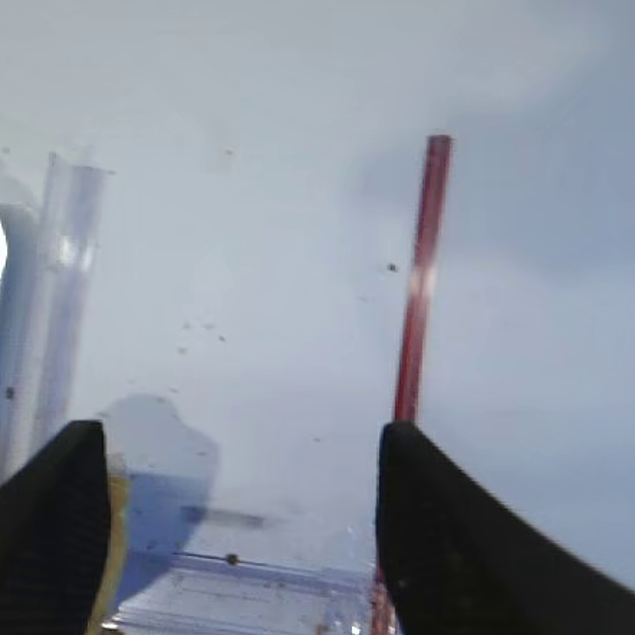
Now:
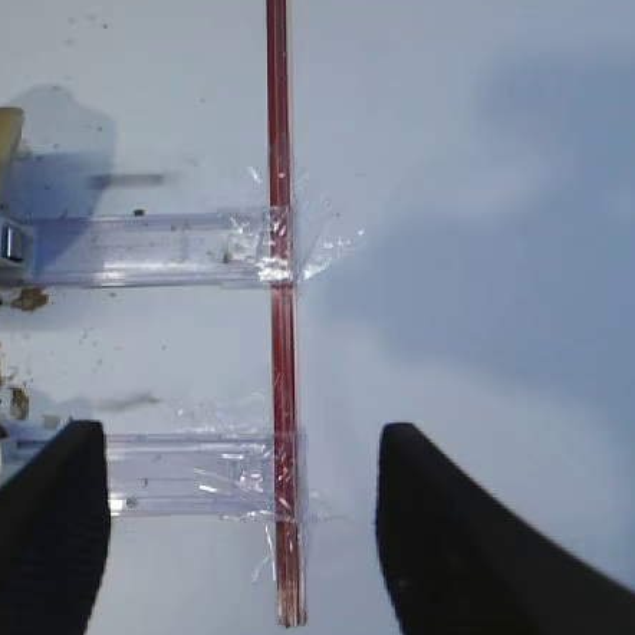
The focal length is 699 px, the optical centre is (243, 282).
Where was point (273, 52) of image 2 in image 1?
[399, 402]
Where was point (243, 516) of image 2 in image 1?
out of view
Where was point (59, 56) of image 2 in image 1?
[167, 365]
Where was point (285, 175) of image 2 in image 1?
hidden
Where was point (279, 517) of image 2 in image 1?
out of view
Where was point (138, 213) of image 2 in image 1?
[231, 557]
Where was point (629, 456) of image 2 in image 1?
out of view
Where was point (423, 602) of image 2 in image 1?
on the gripper
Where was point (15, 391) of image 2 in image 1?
out of view
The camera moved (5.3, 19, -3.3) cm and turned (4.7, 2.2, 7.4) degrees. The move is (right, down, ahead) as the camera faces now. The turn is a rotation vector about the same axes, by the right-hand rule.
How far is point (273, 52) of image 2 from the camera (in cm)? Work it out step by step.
Same point in image 1: (399, 402)
Lens distortion: small
Without the rotation = (399, 402) rotated by (-4.7, -2.2, -7.4) degrees = (391, 441)
Shift in y = 441 - 52 = 389 px
Pixels from centre = 441 - 282 = 159 px
Depth = (focal length * move down - pixels from centre * move ahead) / shift = (699 * 19 - 159 * (-3.3)) / 389 = (13281 - (-524.7)) / 389 = 13805.7 / 389 = 35.5 cm
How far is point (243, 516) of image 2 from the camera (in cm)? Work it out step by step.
Same point in image 1: out of view, so can't triangulate
Depth ≈ 32.2 cm
